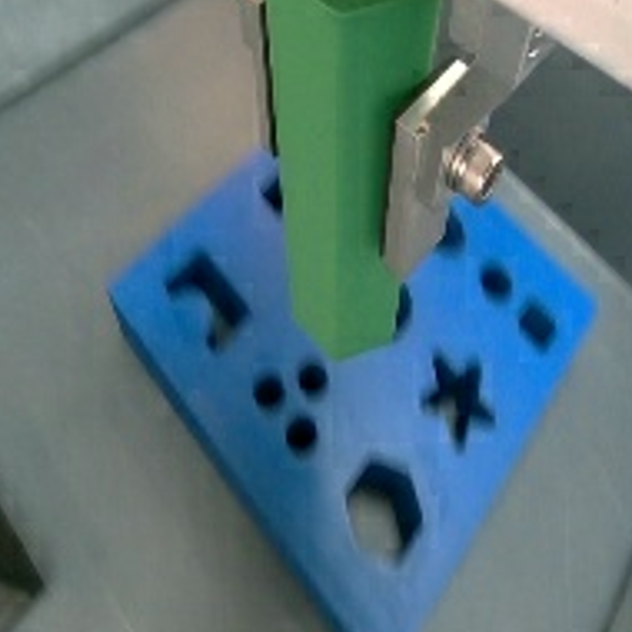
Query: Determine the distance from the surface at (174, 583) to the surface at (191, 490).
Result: approx 41 millimeters
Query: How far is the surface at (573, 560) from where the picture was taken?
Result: It's 335 millimeters away.
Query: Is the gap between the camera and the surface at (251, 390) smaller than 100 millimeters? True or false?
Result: false
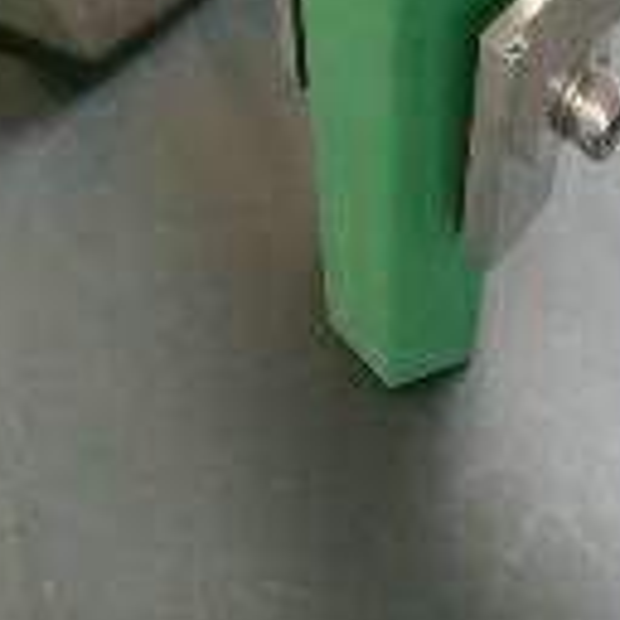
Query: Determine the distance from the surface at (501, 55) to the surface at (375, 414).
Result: approx 80 millimeters
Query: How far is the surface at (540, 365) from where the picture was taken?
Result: It's 180 millimeters away.
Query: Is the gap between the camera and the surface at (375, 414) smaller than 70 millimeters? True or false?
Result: false
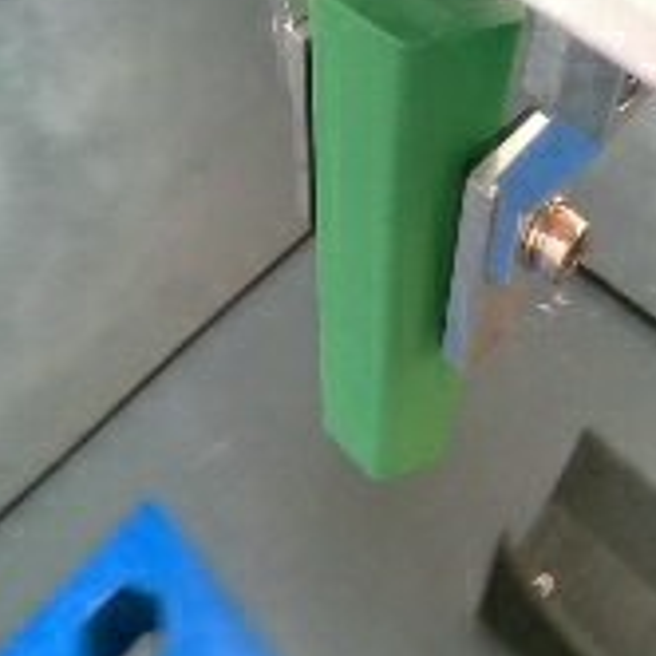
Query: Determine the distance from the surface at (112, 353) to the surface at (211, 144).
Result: approx 137 millimeters
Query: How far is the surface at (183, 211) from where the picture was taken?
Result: It's 463 millimeters away.
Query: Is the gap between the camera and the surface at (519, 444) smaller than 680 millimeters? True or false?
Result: true
